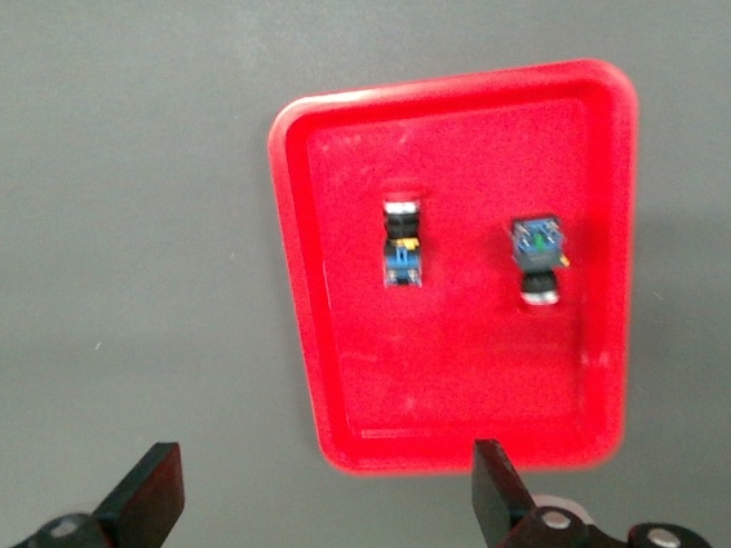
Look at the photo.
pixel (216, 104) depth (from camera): 16 inches
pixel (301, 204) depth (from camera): 16 inches
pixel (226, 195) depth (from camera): 17 inches
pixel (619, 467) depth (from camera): 18 inches
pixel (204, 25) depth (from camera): 15 inches
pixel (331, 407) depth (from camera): 18 inches
